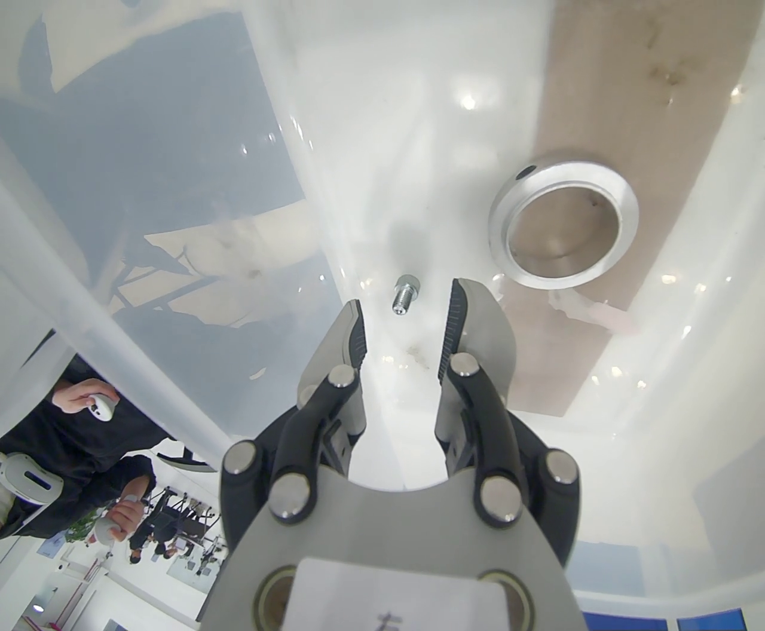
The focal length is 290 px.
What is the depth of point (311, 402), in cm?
8.0
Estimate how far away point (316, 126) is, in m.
0.110
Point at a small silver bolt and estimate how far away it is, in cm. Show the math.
Location: (402, 293)
Edges: (399, 315), (411, 274)
Apparent size = √((411 - 399)² + (315 - 274)²) = 43 px
Actual size ≈ 2.2 cm
Distance = focal length × actual size / apparent size = 290 × 2.2 / 43 = 14.8 cm
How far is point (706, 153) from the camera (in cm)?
9.0
